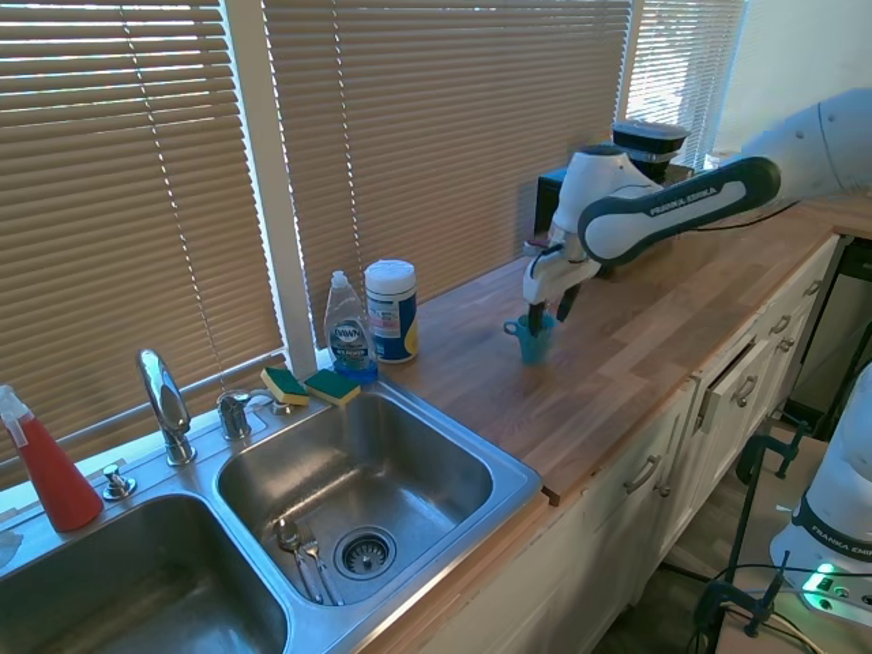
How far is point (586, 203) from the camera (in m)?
0.857
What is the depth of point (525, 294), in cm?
93.3
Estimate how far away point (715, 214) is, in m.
0.692
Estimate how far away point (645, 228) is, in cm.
74.0
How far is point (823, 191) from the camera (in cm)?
66.7
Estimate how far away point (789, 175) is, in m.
0.654
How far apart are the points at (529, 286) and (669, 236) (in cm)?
25.0
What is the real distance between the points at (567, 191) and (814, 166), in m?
0.327
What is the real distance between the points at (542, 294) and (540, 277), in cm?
4.4
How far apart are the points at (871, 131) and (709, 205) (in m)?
0.171
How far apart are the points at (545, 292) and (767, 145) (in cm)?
38.2
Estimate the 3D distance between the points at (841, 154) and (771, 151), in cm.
6.9
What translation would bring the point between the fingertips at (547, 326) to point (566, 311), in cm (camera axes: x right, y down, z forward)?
3.8, -2.9, 0.5
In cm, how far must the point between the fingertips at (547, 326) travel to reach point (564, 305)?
5.3
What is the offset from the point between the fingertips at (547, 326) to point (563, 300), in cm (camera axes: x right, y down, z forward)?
3.2, -5.0, 0.1
